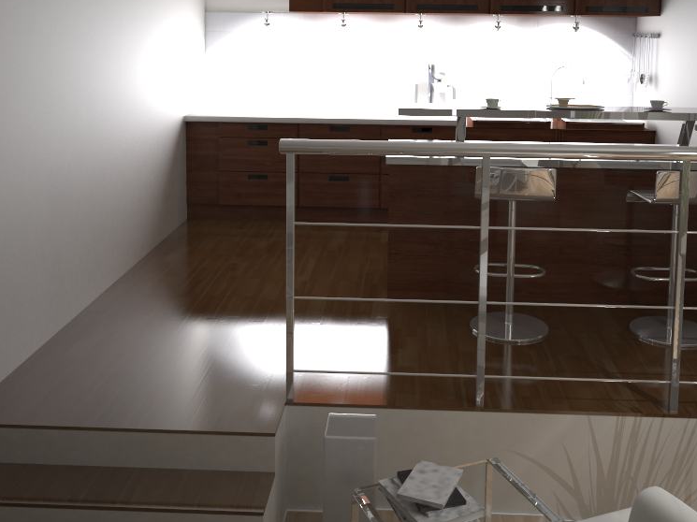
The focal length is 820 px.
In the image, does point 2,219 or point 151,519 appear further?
point 2,219

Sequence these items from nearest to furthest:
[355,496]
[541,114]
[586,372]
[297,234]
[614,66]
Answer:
[355,496] < [586,372] < [541,114] < [297,234] < [614,66]

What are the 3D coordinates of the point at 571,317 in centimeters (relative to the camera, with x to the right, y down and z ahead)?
(115, 29, 433)

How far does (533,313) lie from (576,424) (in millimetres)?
1093

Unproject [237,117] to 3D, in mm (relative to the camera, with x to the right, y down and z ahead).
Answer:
(-833, -1064, 6054)

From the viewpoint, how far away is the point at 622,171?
433 centimetres

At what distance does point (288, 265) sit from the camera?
327 cm

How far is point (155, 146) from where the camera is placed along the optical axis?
215 inches

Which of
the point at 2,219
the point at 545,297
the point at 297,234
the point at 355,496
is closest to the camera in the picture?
the point at 355,496

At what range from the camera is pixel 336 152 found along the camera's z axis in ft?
10.3

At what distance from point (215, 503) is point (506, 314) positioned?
1768mm

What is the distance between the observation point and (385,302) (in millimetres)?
4545

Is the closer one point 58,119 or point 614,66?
point 58,119

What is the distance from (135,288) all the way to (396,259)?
1.48 m

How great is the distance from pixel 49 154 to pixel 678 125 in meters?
3.96

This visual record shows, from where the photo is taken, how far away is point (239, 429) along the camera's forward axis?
320cm

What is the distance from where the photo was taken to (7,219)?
350 centimetres

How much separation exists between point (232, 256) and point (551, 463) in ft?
8.65

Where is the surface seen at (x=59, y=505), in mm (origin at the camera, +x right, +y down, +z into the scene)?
(-984, 816, 3026)

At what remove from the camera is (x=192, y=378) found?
3.63 meters

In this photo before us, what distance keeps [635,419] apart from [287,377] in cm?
137

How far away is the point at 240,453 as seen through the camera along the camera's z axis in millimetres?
3208

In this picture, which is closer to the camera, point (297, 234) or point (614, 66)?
point (297, 234)
